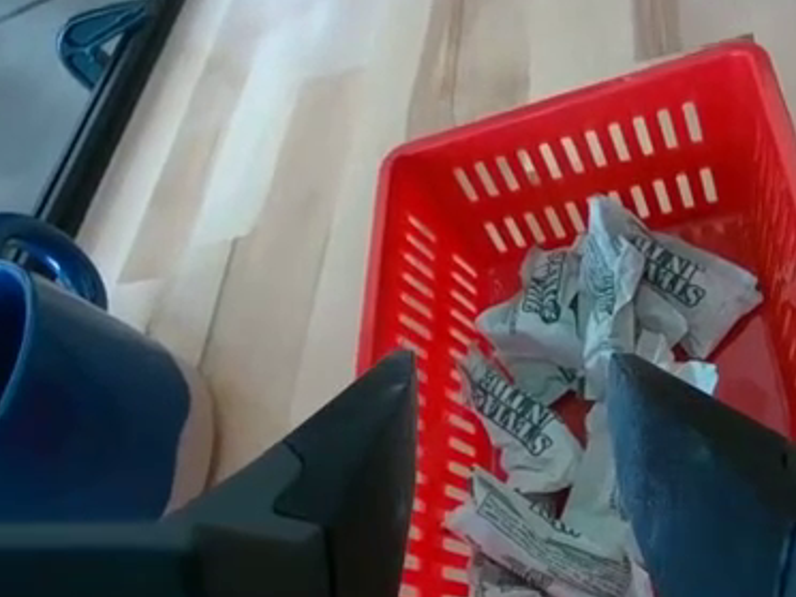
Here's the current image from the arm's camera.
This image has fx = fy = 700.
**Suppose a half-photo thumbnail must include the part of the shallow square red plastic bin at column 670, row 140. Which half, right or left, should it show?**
right

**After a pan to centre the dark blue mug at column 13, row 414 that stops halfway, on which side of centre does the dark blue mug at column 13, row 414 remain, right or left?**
left

